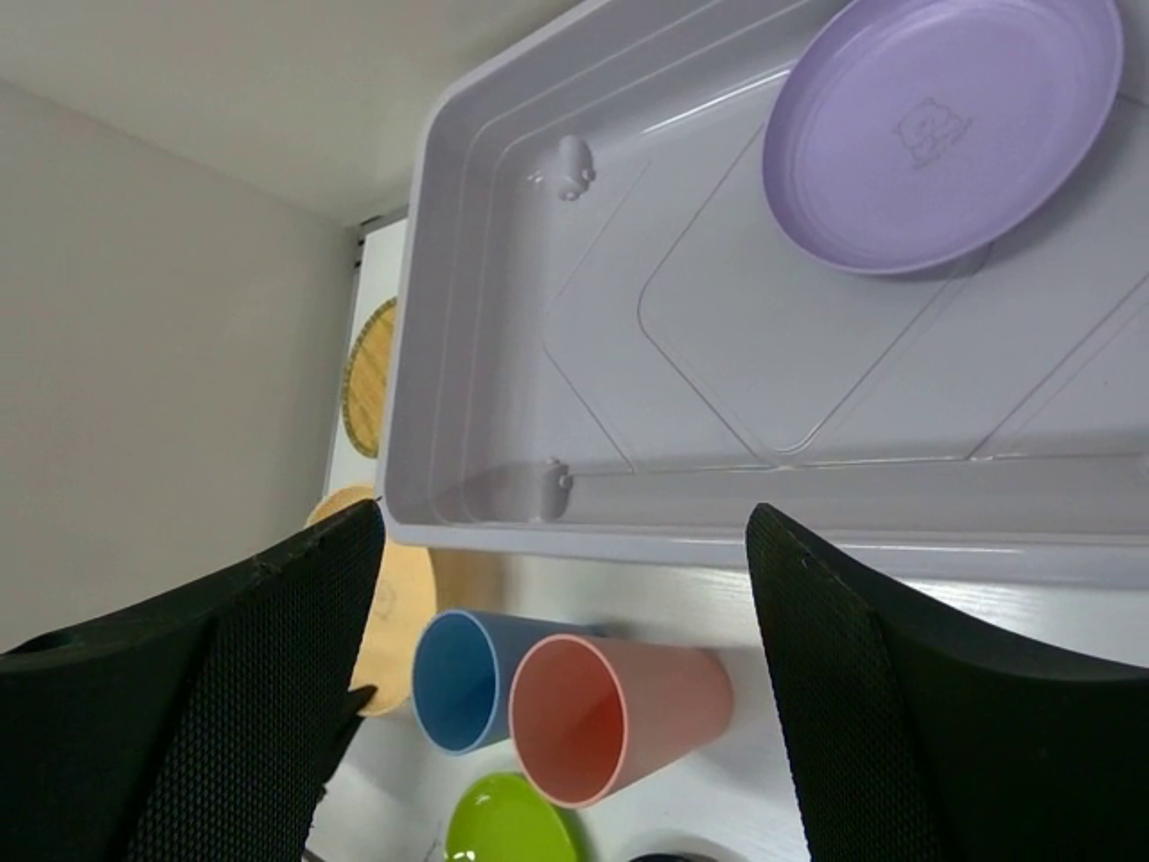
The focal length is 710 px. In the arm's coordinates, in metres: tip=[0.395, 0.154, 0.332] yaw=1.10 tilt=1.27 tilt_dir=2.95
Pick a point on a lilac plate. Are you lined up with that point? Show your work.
Lilac plate: pixel (934, 135)
Spot straight below the gripper: (972, 589)
Gap right in the picture: about 0.019 m (measured parallel to the ground, though from here the point appears left of the landing spot)
Gap up in the picture: about 0.268 m
Picture right, in the arm's axes = (cos(yaw), sin(yaw)) = (cos(1.10), sin(1.10)) = (0.454, 0.891)
Picture up, in the arm's axes = (-sin(yaw), cos(yaw)) = (-0.891, 0.454)
Move = gap right * picture right + gap up * picture up = 0.019 * (0.454, 0.891) + 0.268 * (-0.891, 0.454) = (-0.230, 0.139) m
Goal = tip + move = (0.395, 0.154) + (-0.230, 0.139) = (0.165, 0.293) m
Distance to move = sqrt((-0.230)^2 + 0.139^2) = 0.269 m
Lined up (within 0.02 m)? 0.269 >= 0.02, so no
